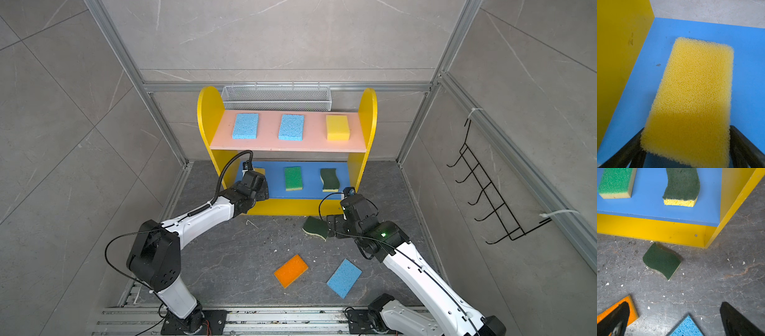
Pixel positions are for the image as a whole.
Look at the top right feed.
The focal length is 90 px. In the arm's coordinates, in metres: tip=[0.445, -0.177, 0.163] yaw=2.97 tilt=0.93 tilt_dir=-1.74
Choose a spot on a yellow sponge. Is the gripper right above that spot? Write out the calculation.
Yellow sponge: pixel (696, 87)
Spot straight below the gripper: (687, 134)
Gap right in the picture ≈ 0.009 m
Gap up in the picture ≈ 0.038 m
Picture right, in the arm's axes = (cos(yaw), sin(yaw)) = (cos(2.97), sin(2.97)) = (-0.985, 0.171)
Picture up, in the arm's axes = (-sin(yaw), cos(yaw)) = (-0.171, -0.985)
Move = gap right × picture right + gap up × picture up = 0.009 × (-0.985, 0.171) + 0.038 × (-0.171, -0.985) = (-0.015, -0.036) m
New position = tip + move = (0.445, -0.177) + (-0.015, -0.036) = (0.430, -0.213) m
Length of the move = √((-0.015)² + (-0.036)²) = 0.039 m
Lined up (within 0.02 m)? 0.039 ≥ 0.02, so no
